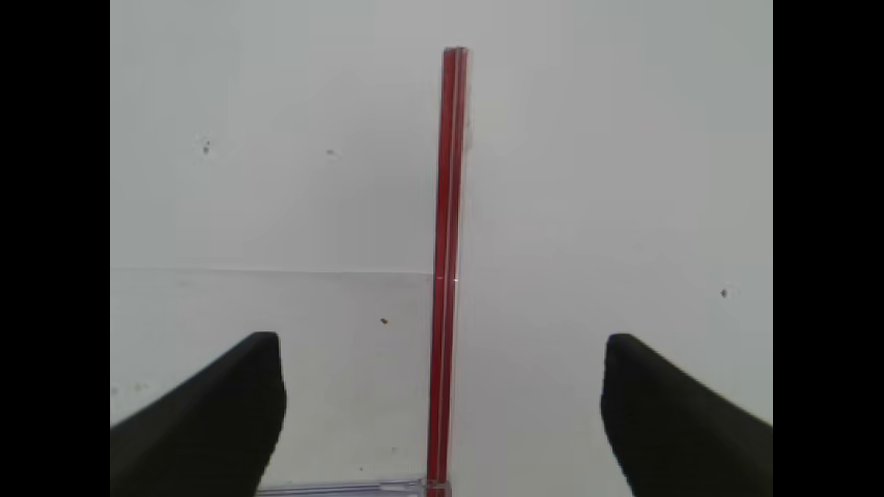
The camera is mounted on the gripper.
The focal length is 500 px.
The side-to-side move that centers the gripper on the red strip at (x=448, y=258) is 0.3 cm right.
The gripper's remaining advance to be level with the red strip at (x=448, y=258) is 11.6 cm.
